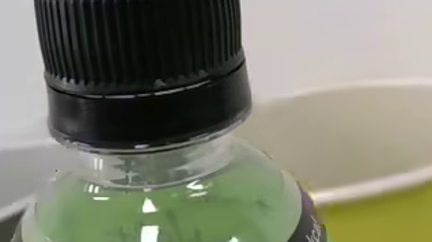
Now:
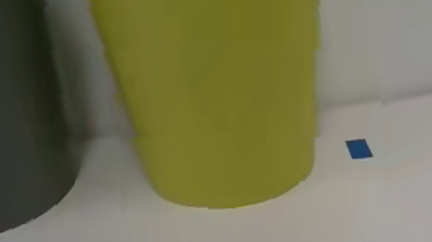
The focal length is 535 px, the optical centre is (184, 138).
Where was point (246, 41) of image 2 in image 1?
out of view
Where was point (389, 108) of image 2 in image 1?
out of view
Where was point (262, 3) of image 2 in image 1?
out of view
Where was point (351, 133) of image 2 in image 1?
out of view
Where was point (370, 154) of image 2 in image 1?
out of view
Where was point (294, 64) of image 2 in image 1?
out of view
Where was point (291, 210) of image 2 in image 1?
out of view
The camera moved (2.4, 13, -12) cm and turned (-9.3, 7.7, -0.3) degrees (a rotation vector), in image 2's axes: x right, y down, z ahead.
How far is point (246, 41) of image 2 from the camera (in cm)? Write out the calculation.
In image 1: out of view, so can't triangulate
Depth by eye: about 37.4 cm
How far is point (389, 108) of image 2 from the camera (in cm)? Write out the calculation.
In image 1: out of view, so can't triangulate
Depth by eye: about 56.0 cm
